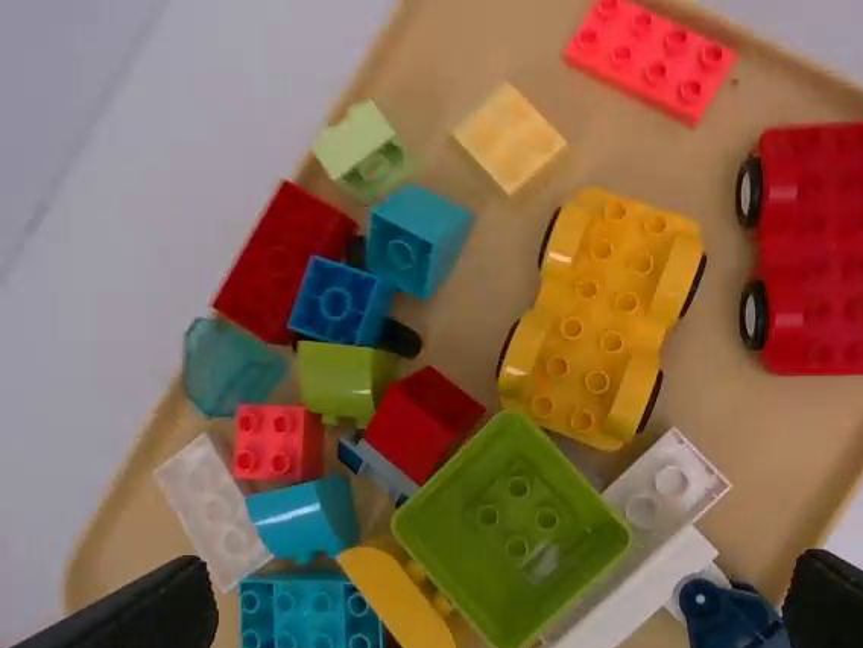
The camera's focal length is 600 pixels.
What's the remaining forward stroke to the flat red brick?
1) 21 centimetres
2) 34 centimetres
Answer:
1)
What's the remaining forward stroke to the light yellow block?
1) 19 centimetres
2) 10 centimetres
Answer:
1)
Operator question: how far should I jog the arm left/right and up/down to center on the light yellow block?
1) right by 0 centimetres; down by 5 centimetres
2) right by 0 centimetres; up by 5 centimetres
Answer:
2)
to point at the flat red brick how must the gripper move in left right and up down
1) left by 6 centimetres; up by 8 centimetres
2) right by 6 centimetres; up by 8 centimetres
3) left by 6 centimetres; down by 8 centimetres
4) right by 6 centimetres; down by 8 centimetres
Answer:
2)
